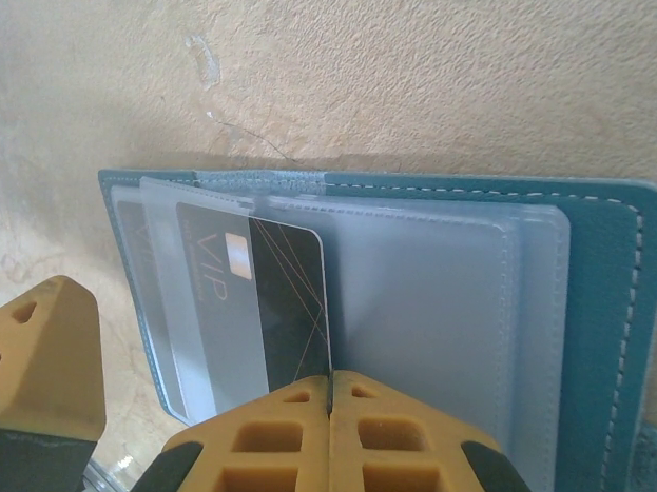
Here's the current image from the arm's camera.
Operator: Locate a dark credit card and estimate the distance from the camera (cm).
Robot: 277,299, 10.1 centimetres
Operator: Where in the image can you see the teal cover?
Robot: 612,310
